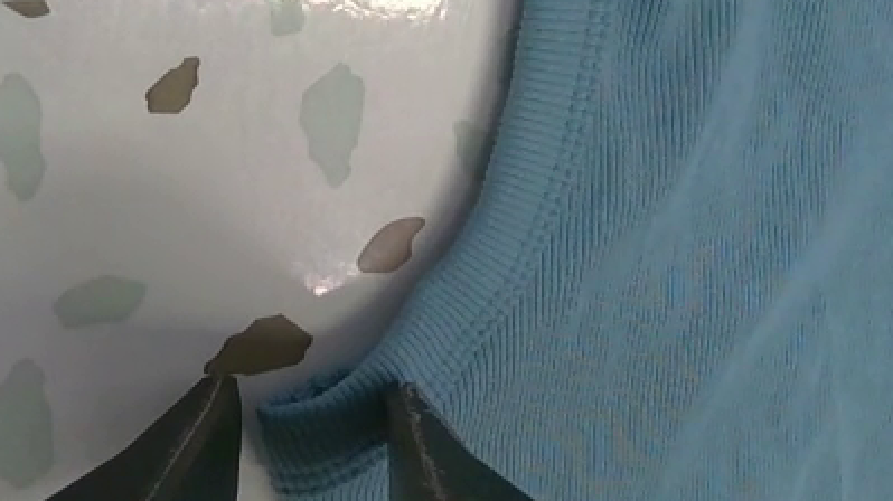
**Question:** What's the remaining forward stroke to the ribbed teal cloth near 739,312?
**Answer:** 4.2 cm

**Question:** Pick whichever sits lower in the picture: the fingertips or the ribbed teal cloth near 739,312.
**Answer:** The fingertips

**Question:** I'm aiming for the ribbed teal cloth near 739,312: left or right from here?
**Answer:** Right

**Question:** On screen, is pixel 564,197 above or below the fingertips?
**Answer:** Above

